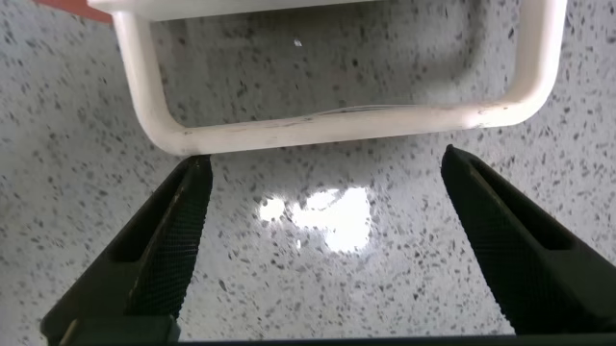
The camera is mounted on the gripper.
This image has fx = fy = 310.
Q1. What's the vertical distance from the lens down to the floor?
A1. 6.1 inches

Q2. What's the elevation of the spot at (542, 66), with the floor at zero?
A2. 1.4 inches

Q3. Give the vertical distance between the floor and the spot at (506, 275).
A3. 3.3 inches

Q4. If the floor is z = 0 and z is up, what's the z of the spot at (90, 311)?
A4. 4.0 inches

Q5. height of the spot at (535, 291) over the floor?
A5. 3.7 inches

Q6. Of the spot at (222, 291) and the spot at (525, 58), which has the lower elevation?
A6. The spot at (222, 291)

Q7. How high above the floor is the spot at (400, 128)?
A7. 1.6 inches

